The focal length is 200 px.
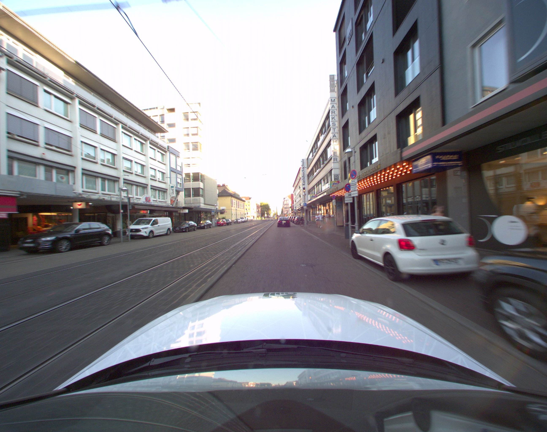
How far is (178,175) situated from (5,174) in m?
21.7

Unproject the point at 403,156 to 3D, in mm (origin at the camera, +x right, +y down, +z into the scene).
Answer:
(4888, -2226, 7918)

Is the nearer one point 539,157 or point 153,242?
point 539,157

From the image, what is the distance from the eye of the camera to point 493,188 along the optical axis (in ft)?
24.4

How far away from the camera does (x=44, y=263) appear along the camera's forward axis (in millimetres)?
8406

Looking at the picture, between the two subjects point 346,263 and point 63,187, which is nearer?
point 346,263

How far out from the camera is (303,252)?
8621 mm

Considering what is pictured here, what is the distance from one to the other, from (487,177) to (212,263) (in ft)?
32.3

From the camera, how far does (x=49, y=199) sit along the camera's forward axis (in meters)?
14.2

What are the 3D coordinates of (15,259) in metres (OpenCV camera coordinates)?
(-12.57, 2.13, 9.82)

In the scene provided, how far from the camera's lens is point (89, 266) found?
7006mm

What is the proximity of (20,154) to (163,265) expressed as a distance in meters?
15.8

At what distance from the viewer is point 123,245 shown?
14.2m

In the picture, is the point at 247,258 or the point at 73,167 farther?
the point at 73,167

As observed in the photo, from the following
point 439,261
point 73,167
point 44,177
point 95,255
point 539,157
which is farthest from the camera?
point 73,167

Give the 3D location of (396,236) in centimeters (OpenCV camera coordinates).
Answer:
(265, 47, 455)

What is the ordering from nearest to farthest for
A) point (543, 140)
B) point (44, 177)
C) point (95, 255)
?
point (543, 140) → point (95, 255) → point (44, 177)

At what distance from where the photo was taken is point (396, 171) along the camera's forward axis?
33.2 feet

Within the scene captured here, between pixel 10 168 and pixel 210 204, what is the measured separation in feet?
115

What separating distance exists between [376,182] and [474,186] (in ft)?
22.0

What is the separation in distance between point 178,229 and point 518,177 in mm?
28338

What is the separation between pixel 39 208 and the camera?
57.0ft

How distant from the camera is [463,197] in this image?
7.32 m
